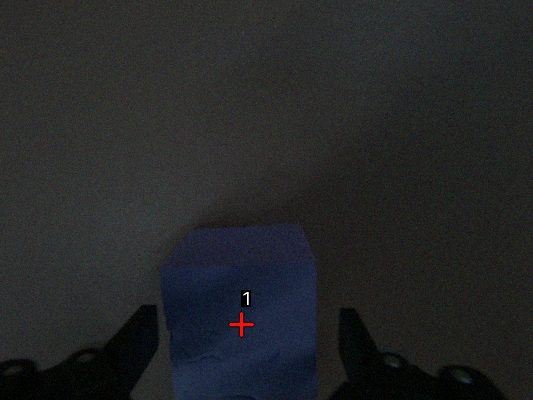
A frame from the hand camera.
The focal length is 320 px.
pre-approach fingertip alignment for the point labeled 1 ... left 0.000 m and up 0.019 m
